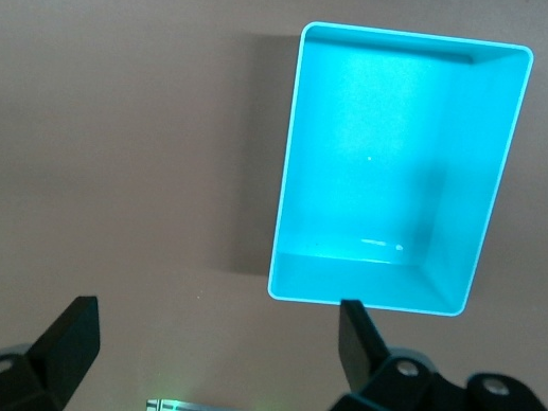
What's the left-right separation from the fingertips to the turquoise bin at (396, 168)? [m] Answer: Looks like 0.212 m to the right.
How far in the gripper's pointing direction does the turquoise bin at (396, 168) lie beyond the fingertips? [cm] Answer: The turquoise bin at (396, 168) is 39.1 cm ahead.
